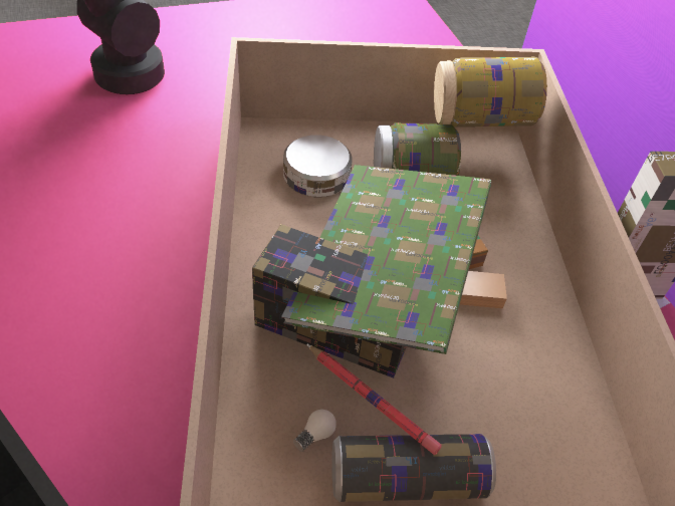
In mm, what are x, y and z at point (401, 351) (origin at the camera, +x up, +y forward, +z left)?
(-94, 633, -60)

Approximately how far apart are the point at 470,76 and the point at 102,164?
0.46 meters

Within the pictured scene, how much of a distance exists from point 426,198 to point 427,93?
0.27 meters

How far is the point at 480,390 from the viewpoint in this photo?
25.83 inches

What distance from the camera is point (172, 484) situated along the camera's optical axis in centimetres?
57.8

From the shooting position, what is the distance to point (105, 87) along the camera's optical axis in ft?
3.05

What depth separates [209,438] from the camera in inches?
22.03

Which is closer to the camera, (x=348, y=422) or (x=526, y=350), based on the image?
(x=348, y=422)

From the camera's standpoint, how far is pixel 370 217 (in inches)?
26.59

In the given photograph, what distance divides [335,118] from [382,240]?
326 mm

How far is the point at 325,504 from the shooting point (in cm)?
57.2

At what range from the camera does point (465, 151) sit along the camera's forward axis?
35.38 inches

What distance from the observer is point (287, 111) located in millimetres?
911

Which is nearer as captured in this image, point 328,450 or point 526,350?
point 328,450

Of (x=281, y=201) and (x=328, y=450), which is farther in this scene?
(x=281, y=201)

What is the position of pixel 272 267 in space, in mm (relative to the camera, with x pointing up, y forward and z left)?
(-14, 621, 60)

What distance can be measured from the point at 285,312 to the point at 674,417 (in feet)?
1.12
